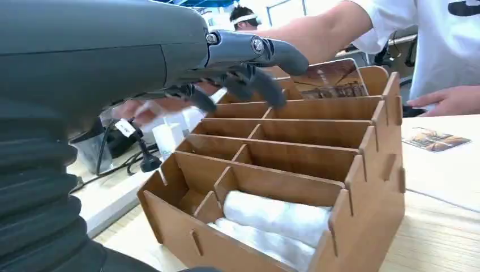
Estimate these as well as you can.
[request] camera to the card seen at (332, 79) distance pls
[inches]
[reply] 7.2 inches
